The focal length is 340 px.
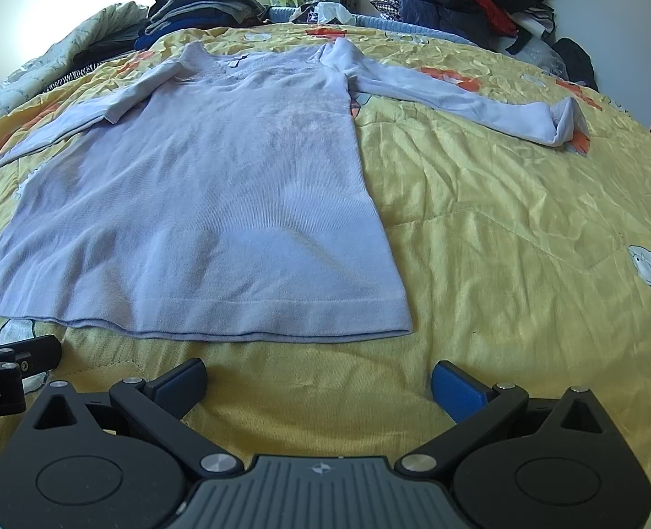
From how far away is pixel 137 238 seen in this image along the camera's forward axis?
0.612ft

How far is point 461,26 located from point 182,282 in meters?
1.636

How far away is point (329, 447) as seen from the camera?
12.0cm

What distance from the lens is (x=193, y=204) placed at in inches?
8.07

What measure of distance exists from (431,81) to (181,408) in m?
0.452

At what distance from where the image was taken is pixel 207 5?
0.592 metres

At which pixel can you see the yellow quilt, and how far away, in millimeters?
[530, 232], 202 millimeters

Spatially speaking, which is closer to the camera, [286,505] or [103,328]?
[286,505]

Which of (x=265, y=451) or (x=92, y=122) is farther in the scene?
(x=92, y=122)

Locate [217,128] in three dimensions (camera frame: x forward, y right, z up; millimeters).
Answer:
(276, -95, 121)

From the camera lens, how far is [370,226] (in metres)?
0.193

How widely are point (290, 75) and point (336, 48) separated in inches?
4.04

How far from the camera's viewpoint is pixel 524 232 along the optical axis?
202 millimetres

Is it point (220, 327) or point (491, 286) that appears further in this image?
point (491, 286)

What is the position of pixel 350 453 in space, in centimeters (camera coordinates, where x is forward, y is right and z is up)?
(11.8, 1.0, -7.3)

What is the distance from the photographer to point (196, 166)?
235mm

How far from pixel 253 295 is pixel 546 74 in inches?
33.13

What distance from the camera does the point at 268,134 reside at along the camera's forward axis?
0.870 feet
